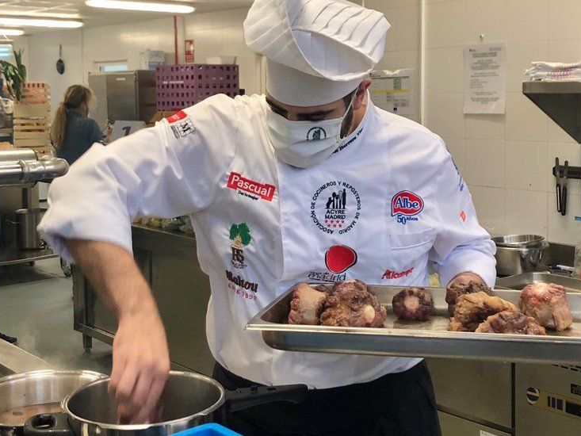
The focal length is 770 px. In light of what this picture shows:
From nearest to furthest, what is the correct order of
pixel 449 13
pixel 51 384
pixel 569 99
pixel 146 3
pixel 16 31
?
pixel 51 384
pixel 569 99
pixel 449 13
pixel 146 3
pixel 16 31

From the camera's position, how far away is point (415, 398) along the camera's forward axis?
155 cm

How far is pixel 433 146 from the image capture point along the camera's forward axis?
1635 mm

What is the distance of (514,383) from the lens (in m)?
2.61

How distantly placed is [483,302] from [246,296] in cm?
46

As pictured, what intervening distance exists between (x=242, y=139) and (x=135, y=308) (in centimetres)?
52

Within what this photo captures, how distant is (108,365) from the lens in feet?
15.0

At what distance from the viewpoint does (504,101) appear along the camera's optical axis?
11.3 feet

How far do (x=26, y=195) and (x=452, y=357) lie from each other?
20.1ft

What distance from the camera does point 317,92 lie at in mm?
1473

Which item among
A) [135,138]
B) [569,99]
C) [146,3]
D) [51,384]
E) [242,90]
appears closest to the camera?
[51,384]

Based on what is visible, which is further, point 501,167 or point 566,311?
point 501,167

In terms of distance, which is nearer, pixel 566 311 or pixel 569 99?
pixel 566 311

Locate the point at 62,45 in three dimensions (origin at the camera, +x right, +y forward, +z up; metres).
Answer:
(-3.20, 10.81, 2.42)

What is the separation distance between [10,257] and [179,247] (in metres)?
3.26

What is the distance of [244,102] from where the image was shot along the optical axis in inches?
63.1

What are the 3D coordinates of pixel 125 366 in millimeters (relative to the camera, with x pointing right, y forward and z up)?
(-215, 1007, -194)

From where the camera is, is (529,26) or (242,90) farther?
(242,90)

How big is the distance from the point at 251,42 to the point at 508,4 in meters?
2.24

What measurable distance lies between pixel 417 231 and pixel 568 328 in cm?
35

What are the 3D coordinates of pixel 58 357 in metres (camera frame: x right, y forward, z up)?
(-1.42, 4.72, -0.85)

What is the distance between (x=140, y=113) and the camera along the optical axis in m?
7.74

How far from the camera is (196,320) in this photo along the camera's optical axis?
3859mm
